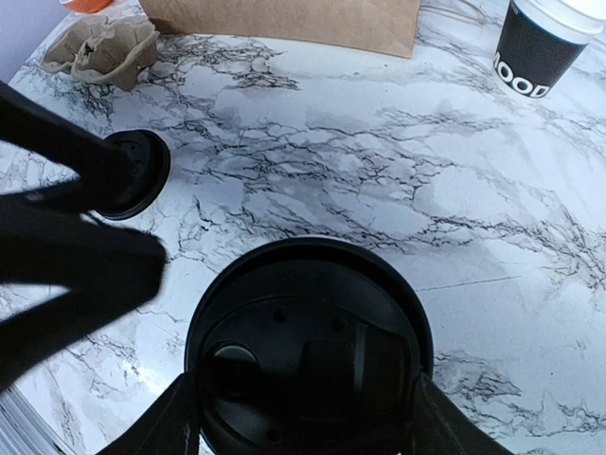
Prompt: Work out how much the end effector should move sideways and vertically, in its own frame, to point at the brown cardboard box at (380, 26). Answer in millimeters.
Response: Aligning the claw with the brown cardboard box at (380, 26) in the end effector's frame takes 79 mm to the right and 140 mm up.

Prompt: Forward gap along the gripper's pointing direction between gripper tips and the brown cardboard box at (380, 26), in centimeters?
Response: Roughly 25.2 cm.

